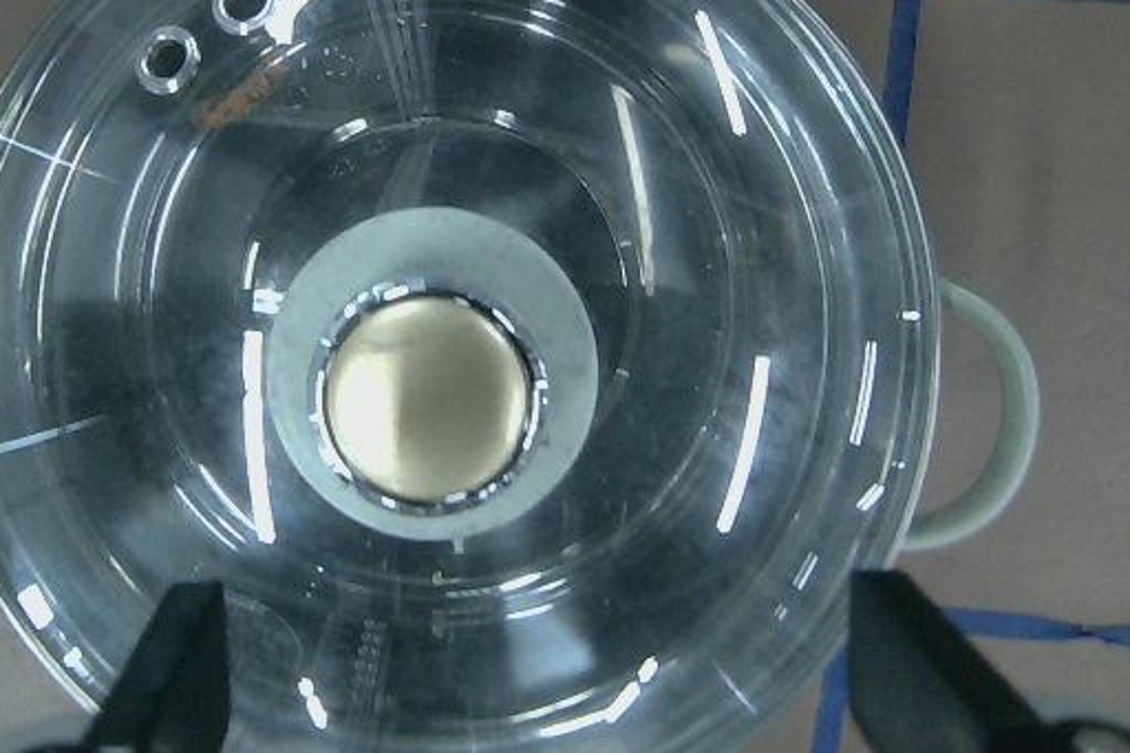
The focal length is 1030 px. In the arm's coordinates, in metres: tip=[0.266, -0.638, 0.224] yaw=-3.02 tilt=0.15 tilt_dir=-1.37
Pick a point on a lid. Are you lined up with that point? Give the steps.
Lid: at (433, 272)
Spot straight below the gripper: (497, 405)
Error right in the picture ≈ -0.016 m
Error up in the picture ≈ 0.050 m
Picture right, in the arm's axes = (cos(yaw), sin(yaw)) = (cos(-3.02), sin(-3.02)) = (-0.993, -0.121)
Picture up, in the arm's axes = (-sin(yaw), cos(yaw)) = (0.121, -0.993)
Move = error right × picture right + error up × picture up = -0.016 × (-0.993, -0.121) + 0.050 × (0.121, -0.993) = (0.022, -0.048) m
Target = tip + move = (0.266, -0.638) + (0.022, -0.048) = (0.288, -0.686) m
Length of the move = √(0.022² + (-0.048)²) = 0.053 m
Lined up (within 0.02 m)? 0.053 ≥ 0.02, so no
